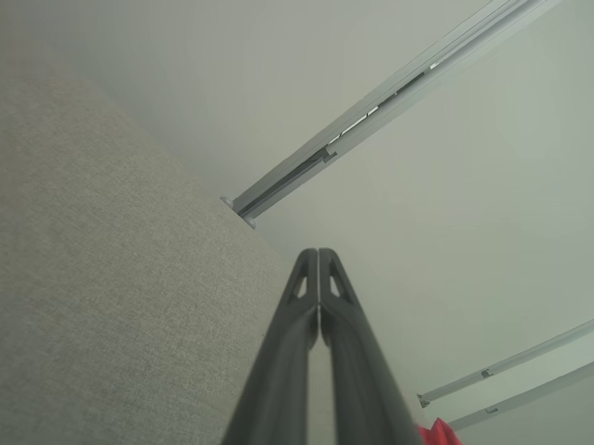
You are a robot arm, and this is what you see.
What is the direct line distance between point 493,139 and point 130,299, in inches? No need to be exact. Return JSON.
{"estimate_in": 30}

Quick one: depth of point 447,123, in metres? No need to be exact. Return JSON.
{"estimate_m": 0.65}

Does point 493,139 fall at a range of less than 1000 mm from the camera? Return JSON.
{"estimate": true}

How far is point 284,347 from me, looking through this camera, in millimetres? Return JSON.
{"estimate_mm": 68}

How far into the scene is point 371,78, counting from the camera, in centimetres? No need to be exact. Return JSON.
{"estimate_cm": 60}

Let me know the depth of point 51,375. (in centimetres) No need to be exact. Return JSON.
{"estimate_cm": 15}

